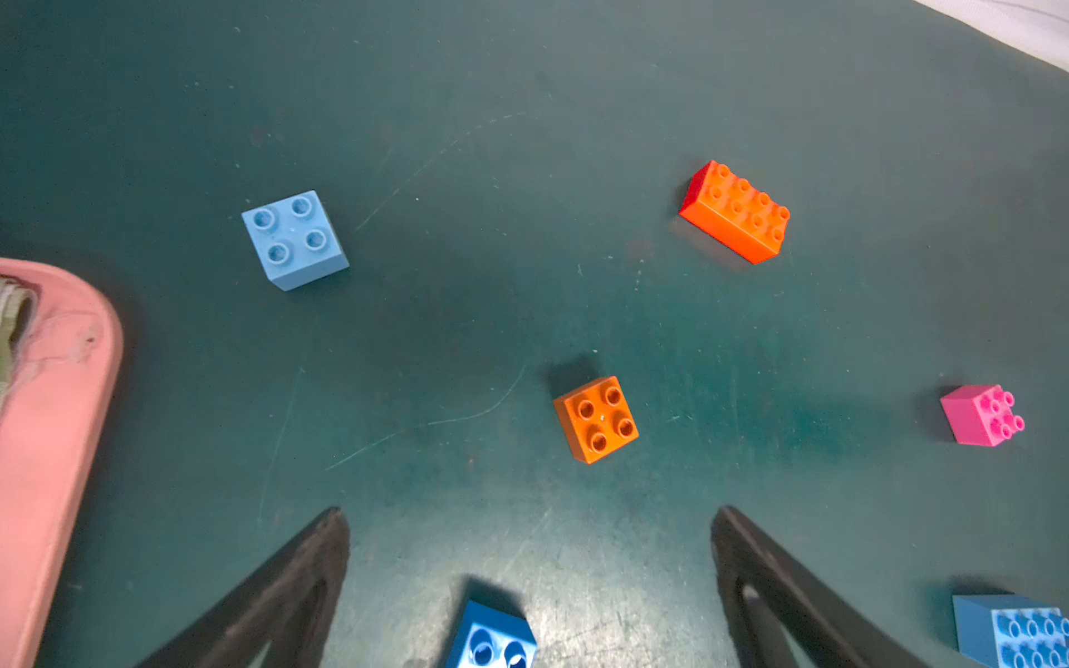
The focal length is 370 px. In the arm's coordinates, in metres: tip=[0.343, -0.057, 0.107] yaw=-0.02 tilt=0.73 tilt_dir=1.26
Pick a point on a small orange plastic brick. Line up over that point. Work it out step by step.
Small orange plastic brick: at (596, 420)
Spot straight below the gripper: (483, 479)
Offset right in the picture ≈ 0.053 m
Offset up in the picture ≈ 0.027 m
Picture right, in the arm's axes = (cos(yaw), sin(yaw)) = (cos(-0.02), sin(-0.02)) = (1.000, -0.020)
Picture up, in the arm's axes = (-sin(yaw), cos(yaw)) = (0.020, 1.000)
Move = offset right * picture right + offset up * picture up = 0.053 * (1.000, -0.020) + 0.027 * (0.020, 1.000) = (0.054, 0.026) m
New position = tip + move = (0.343, -0.057) + (0.054, 0.026) = (0.397, -0.031) m
Length of the move = sqrt(0.054^2 + 0.026^2) = 0.060 m
Lined up to begin with (within 0.02 m)? 0.060 >= 0.02, so no
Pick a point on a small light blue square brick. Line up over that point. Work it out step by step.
Small light blue square brick: at (295, 240)
Spot straight below the gripper: (483, 479)
Offset right in the picture ≈ -0.091 m
Offset up in the picture ≈ 0.102 m
Picture right, in the arm's axes = (cos(yaw), sin(yaw)) = (cos(-0.02), sin(-0.02)) = (1.000, -0.020)
Picture up, in the arm's axes = (-sin(yaw), cos(yaw)) = (0.020, 1.000)
Move = offset right * picture right + offset up * picture up = -0.091 * (1.000, -0.020) + 0.102 * (0.020, 1.000) = (-0.089, 0.104) m
New position = tip + move = (0.343, -0.057) + (-0.089, 0.104) = (0.254, 0.047) m
Length of the move = sqrt((-0.089)^2 + 0.104^2) = 0.137 m
Lined up to begin with (within 0.02 m)? 0.137 >= 0.02, so no
